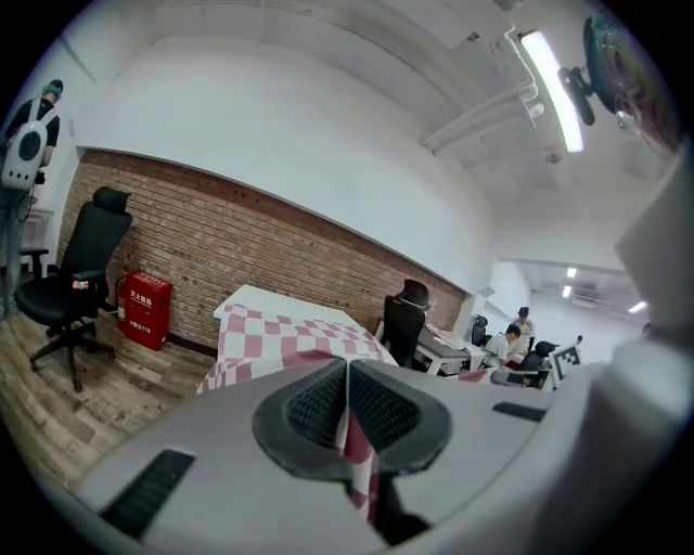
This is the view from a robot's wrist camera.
**Question:** Is it point (368, 175) or point (216, 201) that's closer to the camera?
**Answer:** Point (216, 201).

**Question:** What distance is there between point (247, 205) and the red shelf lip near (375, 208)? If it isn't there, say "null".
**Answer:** null

**Question:** In the actual world, the table near (255, 299) is how far from point (363, 246)? If it isn't there, say "null".
**Answer:** ~106.1 cm.

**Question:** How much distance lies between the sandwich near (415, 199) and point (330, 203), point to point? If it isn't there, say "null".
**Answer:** null

